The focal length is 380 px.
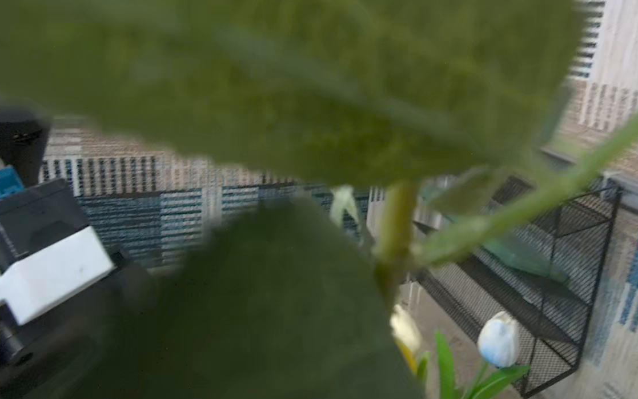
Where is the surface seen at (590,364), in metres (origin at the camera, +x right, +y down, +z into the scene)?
(0.432, 0.240, 0.612)

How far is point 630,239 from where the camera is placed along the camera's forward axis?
0.529 metres

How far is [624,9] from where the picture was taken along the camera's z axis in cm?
47.4

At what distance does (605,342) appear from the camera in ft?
1.924

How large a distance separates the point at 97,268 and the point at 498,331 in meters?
0.318

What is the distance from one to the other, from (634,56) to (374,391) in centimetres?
62.2

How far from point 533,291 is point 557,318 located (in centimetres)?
5.4

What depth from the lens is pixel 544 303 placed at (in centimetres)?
65.9

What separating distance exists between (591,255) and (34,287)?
0.671 m

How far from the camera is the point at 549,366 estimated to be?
65.3 cm

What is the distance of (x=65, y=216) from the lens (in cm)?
20.0

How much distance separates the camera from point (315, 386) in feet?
0.221

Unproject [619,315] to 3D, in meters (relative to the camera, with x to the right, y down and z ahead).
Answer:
(0.448, 0.159, 0.563)

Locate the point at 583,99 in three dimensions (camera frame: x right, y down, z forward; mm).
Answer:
(413, -145, 553)

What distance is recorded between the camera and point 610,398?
1.937 ft

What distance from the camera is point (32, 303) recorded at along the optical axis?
0.593 feet
